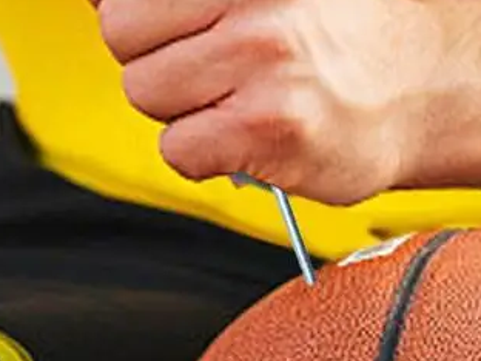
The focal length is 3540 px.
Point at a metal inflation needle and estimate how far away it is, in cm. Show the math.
Pixel: (289, 224)
Endpoints: (253, 176), (315, 284)
Span in pixels = sqrt((315 - 253)^2 + (284 - 176)^2) = 125 px
Physical span: about 4.0 cm
Distance from the camera = focal length * physical span / span in pixels = 3540 * 4.0 / 125 = 113.3 cm
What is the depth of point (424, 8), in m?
1.200
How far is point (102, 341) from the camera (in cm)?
124.6
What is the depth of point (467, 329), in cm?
108.8
